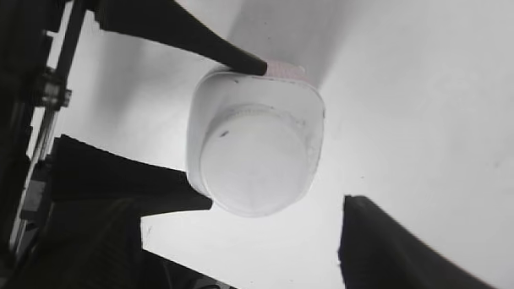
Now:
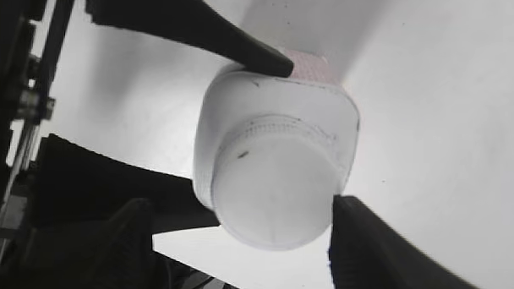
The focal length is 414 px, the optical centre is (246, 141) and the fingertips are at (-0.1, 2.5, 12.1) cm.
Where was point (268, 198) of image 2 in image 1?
[248, 171]
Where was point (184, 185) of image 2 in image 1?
[179, 176]
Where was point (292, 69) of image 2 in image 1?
[267, 69]
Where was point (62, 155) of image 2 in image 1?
[73, 151]
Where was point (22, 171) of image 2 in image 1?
[40, 161]
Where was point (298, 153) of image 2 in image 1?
[271, 132]
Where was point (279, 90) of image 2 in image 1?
[255, 85]
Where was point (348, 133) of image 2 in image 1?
[315, 120]
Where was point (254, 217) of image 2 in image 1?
[237, 187]
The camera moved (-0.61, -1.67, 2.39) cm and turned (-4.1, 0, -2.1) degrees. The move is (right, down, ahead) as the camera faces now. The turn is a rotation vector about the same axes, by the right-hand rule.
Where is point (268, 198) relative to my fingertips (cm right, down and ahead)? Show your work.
Same point in image 1: (248, 171)
Lens distortion: small
With the camera's turn undone = (248, 171) rotated by (4.1, 0, 2.1) degrees = (247, 141)
Parallax in y = 141 - 198 = -57 px
Pixels from centre = 141 - 141 = 0 px
Depth = (focal length · move down - pixels from centre · move ahead) / parallax = (414 · (-1.67) - 0 · 2.39) / (-57) = (-691.38 - 0) / (-57) = -691.38 / (-57) = 12.1 cm
Right of the camera = (x - centre x) · depth / focal length = (268 - 246) · 12.1 / 414 = 0.6 cm
Down from the camera = (y - centre y) · depth / focal length = (198 - 141) · 12.1 / 414 = 1.7 cm
From the fingertips = (right, down, depth) - fingertips = (0.6, 1.7, 12.1) - (-0.1, 2.5, 12.1) = (0.7, -0.8, 0.0) cm
Would the fingertips close on that exact spot? yes
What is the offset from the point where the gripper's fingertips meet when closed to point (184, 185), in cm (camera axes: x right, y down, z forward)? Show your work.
Same point in image 1: (179, 176)
Lens distortion: small
With the camera's turn undone = (179, 176) rotated by (4.1, 0, 2.1) degrees = (179, 144)
Parallax in y = 144 - 185 = -41 px
Pixels from centre = 144 - 141 = 3 px
Depth = (focal length · move down - pixels from centre · move ahead) / parallax = (414 · (-1.67) - 3 · 2.39) / (-41) = (-691.38 - 7.17) / (-41) = -698.55 / (-41) = 17.0 cm
Right of the camera = (x - centre x) · depth / focal length = (184 - 246) · 17.0 / 414 = -2.5 cm
Down from the camera = (y - centre y) · depth / focal length = (185 - 141) · 17.0 / 414 = 1.8 cm
From the fingertips = (right, down, depth) - fingertips = (-2.5, 1.8, 17.0) - (-0.1, 2.5, 12.1) = (-2.4, -0.7, 4.9) cm
Would the fingertips close on that exact spot? no
